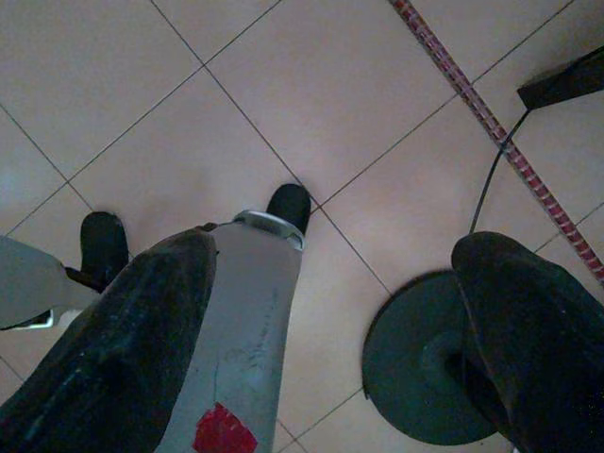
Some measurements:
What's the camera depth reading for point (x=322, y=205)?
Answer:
25.6 in
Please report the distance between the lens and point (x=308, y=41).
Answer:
24.0 in
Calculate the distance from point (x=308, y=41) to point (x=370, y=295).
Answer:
17.1 in
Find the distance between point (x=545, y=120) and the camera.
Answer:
24.1 in
